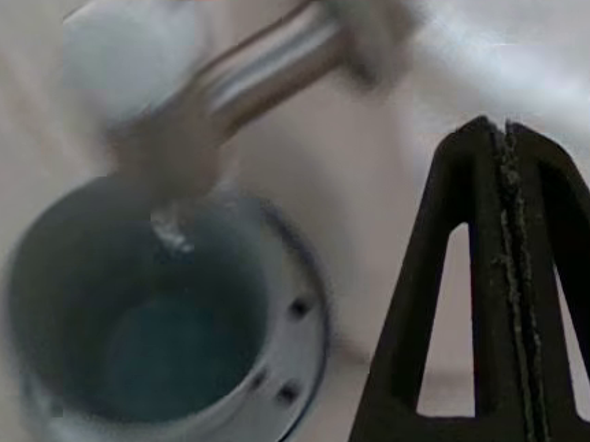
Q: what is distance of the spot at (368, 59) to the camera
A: 18.1 centimeters
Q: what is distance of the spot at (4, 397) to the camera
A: 39.3 centimeters
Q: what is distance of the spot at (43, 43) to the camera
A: 44.1 centimeters
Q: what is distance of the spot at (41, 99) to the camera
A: 43.2 centimeters
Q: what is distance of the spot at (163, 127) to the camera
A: 16.1 centimeters
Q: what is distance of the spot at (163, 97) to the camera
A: 15.3 centimeters
